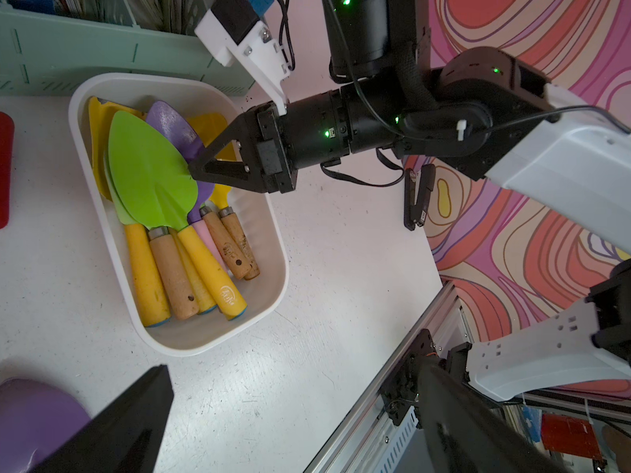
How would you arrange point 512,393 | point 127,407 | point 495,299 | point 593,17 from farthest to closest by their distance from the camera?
point 495,299, point 593,17, point 512,393, point 127,407

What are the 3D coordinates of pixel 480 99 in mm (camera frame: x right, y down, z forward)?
(111, -88, 190)

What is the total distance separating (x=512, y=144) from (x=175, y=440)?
1.251 feet

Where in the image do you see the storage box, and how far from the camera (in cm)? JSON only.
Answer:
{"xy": [200, 349], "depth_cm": 22.4}

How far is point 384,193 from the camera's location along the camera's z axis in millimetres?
608

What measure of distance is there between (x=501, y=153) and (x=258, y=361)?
0.319m

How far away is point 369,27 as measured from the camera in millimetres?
184

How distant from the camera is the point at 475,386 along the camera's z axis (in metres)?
0.419

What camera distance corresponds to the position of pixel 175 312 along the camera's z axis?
24.8 centimetres

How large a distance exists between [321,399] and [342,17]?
418 millimetres

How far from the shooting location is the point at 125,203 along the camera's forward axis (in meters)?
0.227

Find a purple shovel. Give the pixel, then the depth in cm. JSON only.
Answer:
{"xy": [19, 421], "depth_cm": 18.1}

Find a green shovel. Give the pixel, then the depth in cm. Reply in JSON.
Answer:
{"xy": [150, 172], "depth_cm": 23.5}

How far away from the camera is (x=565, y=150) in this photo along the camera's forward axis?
0.192 meters

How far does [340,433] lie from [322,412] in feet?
0.158

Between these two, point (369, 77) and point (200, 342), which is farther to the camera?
point (200, 342)

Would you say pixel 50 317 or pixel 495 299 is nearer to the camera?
pixel 50 317

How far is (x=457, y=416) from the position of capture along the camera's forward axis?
0.258 ft

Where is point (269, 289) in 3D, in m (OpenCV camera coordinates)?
(-0.054, 0.057, 0.302)

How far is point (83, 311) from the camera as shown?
0.730ft
